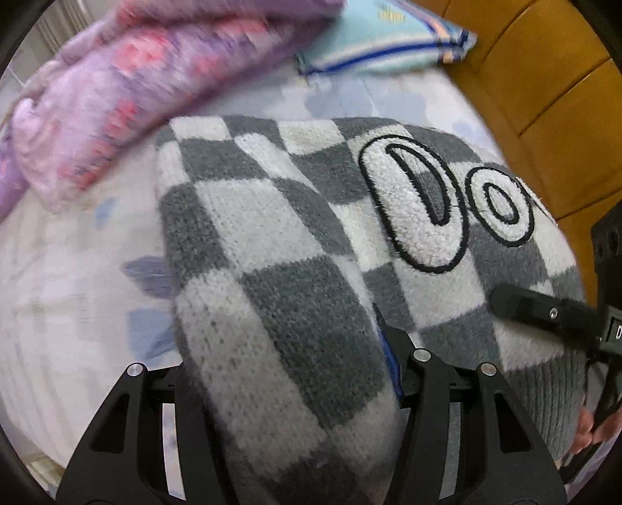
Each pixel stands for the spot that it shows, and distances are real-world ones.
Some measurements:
Query: Distance, the spot at 273,107 to the spot at 116,256?
Result: ~37.6 cm
Query: How much farther into the scene does the spot at 452,130 lie than the spot at 150,358?
Result: ~11.7 cm
Query: Looking at this photo, what's the depth of the spot at 378,103?
Result: ~38.6 cm
Query: From where the camera stands, is the spot at 228,416 or the spot at 116,256 closer?
Result: the spot at 228,416
Query: Tell me how far it is between the spot at 150,358 and the spot at 268,114.
Result: ~44.3 cm
Query: Are the camera and the spot at 268,114 separated by more than 19 cm? (Y/N)
Result: Y
Query: Depth to the spot at 273,107, please.
Result: ~37.6 cm
Query: Find the distance between the spot at 228,416 and the spot at 452,130.
Result: ~54.1 cm
